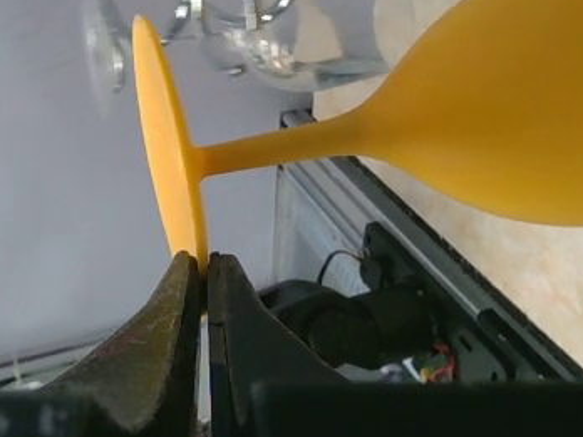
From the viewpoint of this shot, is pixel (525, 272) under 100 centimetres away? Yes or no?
yes
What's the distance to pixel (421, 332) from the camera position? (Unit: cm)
55.4 centimetres
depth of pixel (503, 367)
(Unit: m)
0.499 metres
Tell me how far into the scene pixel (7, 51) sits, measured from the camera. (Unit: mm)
602 millimetres
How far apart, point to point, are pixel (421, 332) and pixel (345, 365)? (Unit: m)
0.071 metres
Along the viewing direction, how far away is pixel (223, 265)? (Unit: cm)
13.1 centimetres
